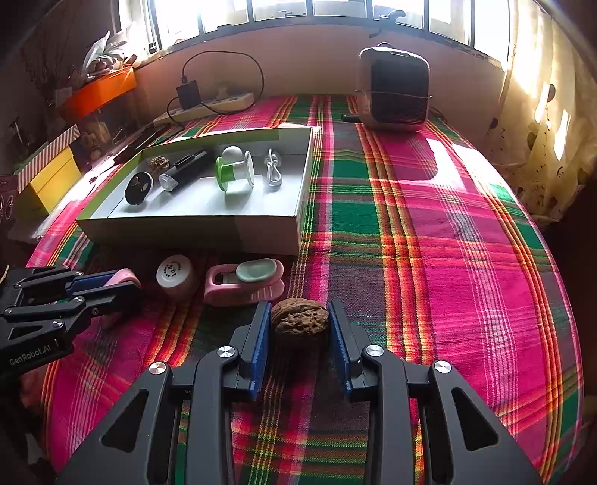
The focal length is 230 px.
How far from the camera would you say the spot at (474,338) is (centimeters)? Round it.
10 cm.
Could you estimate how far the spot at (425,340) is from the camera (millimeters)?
110 mm.
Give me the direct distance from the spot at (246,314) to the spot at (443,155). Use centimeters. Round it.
31 cm.
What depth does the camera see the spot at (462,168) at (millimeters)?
231 mm.
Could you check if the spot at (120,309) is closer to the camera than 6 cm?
No.
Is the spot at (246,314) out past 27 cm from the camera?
No.
